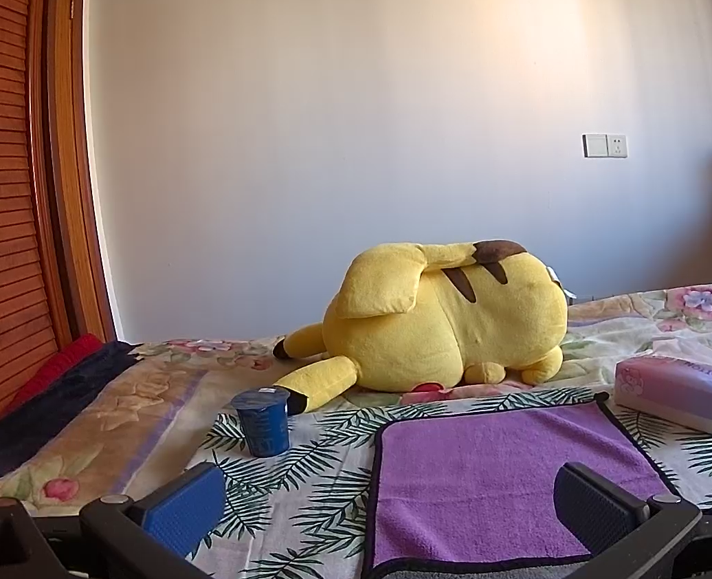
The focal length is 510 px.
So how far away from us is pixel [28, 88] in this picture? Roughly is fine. 74 centimetres
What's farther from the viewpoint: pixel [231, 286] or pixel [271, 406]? Pixel [231, 286]
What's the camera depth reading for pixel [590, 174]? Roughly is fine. 161 centimetres
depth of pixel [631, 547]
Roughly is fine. 7 centimetres
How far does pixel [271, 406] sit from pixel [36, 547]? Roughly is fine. 47 centimetres
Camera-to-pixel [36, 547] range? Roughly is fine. 7 centimetres
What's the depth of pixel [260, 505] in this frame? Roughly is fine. 44 centimetres
